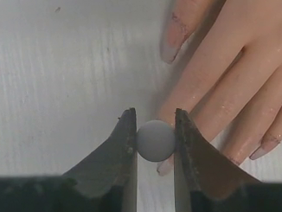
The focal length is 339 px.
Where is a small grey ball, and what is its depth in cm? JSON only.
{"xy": [156, 141], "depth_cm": 12.5}
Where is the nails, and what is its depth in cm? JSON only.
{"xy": [172, 46], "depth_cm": 18.4}
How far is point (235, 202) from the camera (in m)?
0.040
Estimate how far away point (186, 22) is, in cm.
17.5
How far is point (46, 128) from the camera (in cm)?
19.8
